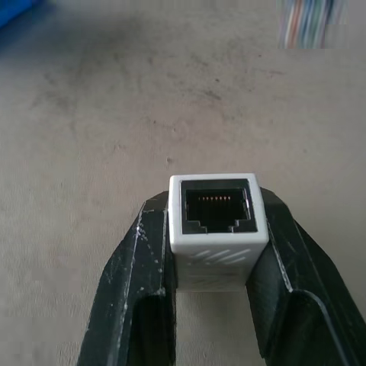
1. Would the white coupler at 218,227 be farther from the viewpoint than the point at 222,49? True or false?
false
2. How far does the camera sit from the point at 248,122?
approximately 14.3 centimetres
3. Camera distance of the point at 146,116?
approximately 14.0 centimetres
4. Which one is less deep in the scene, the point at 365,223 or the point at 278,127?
the point at 365,223
